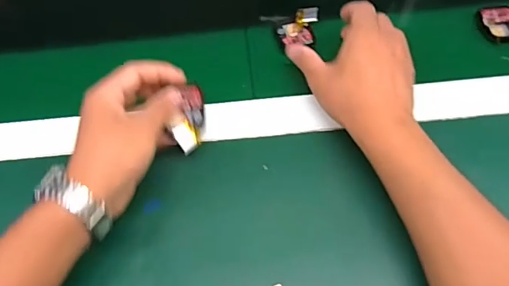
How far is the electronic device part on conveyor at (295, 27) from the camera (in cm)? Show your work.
Opposite edges: (276, 31), (313, 31)
True size ≈ 3.8 cm
Size in the image = 313 − 276 = 37 px
Focal length ≈ 450 px
Depth = focal length × true size ÷ size in the image = 450 × 3.8 ÷ 37 = 46.2 cm
